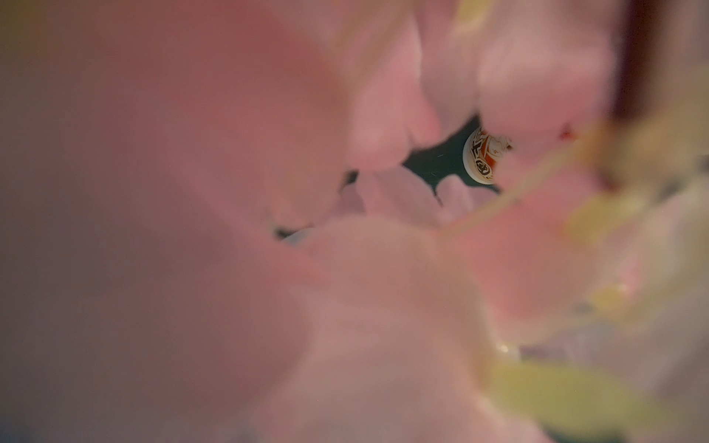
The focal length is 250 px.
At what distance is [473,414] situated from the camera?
0.240ft

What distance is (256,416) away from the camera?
0.286 feet

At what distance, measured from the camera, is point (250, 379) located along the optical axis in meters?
0.095
